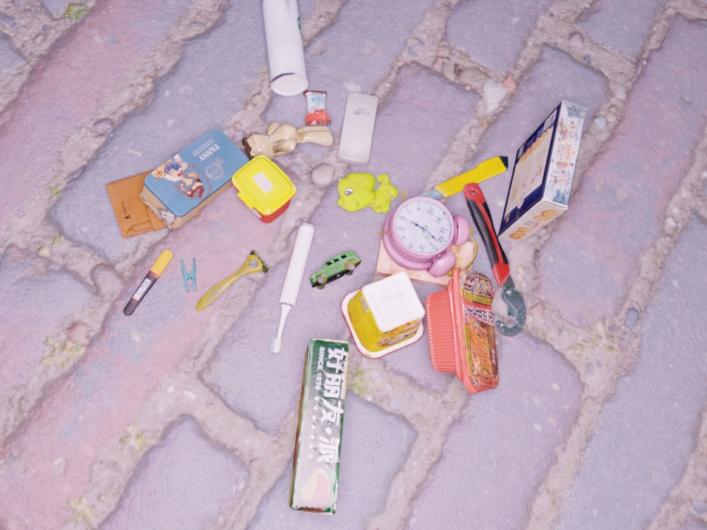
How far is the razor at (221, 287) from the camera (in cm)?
109.0
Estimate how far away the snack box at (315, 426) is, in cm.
99.2
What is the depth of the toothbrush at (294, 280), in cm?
109.6
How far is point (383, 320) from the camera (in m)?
0.99
